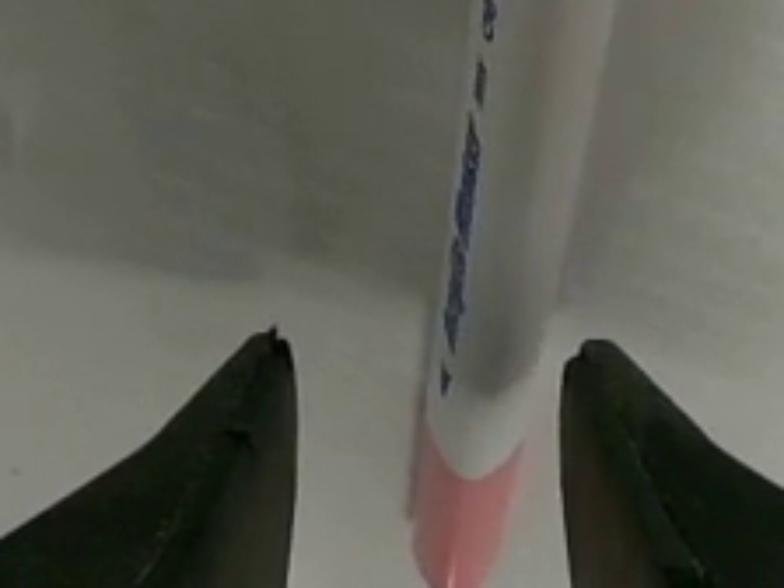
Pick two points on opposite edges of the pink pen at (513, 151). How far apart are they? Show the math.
Real size ≈ 1.3 cm
Opposite edges: (458, 145), (583, 160)
Apparent size = sqrt((583 - 458)^2 + (160 - 145)^2) = 126 px
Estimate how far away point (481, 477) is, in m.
0.176
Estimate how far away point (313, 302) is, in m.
0.165
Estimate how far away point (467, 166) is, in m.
0.146
